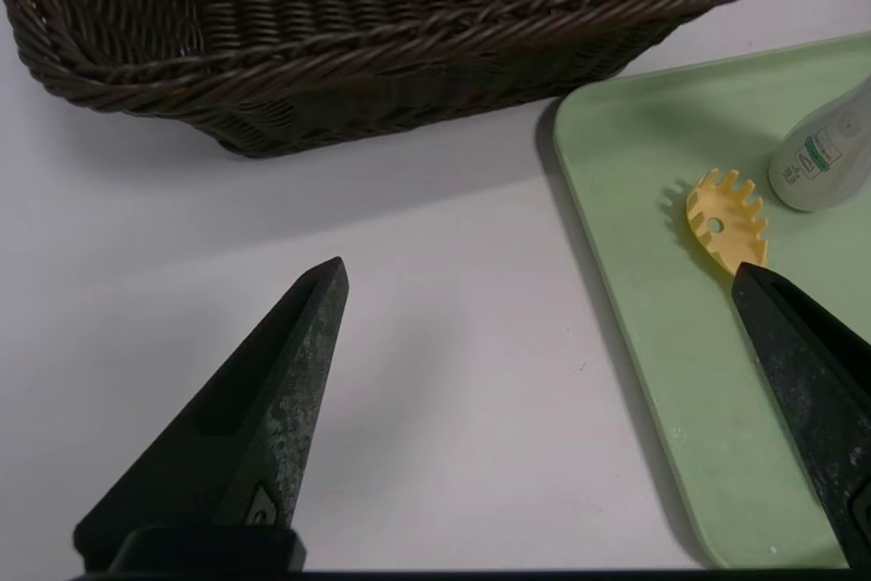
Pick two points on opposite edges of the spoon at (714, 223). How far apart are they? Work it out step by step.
Physical size: about 4.1 cm
Opposite edges: (689, 230), (761, 213)
Size in pixels = sqrt((761 - 689)^2 + (230 - 213)^2) = 74 px
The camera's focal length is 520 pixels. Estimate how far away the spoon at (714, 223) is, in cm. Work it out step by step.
Distance = focal length * physical size / size in pixels = 520 * 4.1 / 74 = 28.8 cm
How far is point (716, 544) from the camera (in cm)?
23.2
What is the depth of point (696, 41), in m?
0.332
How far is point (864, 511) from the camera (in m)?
0.080
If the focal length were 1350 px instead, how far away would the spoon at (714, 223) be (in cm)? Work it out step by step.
Distance = focal length * physical size / size in pixels = 1350 * 4.1 / 74 = 74.8 cm
